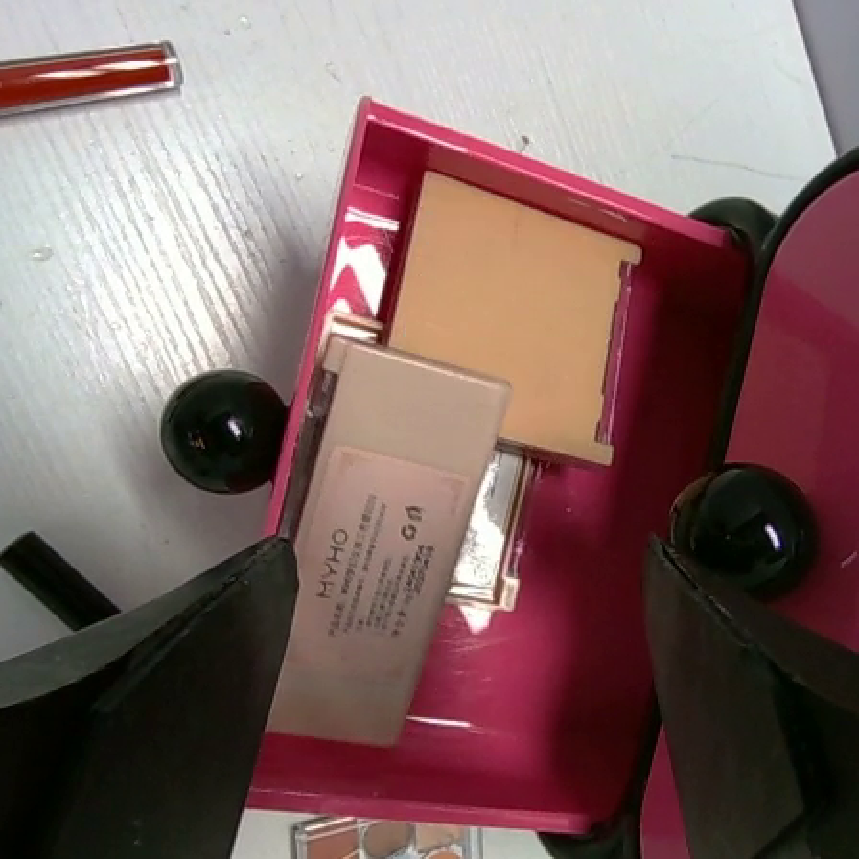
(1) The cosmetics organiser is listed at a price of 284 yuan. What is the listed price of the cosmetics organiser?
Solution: The listed price of the cosmetics organiser is 284 yuan.
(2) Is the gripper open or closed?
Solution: The gripper is open.
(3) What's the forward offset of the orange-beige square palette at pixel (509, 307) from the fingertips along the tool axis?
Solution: 8.0 cm.
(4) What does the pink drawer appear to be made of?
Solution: Glossy plastic
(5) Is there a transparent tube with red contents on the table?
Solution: Yes, a transparent tube with red contents is lying on the table.
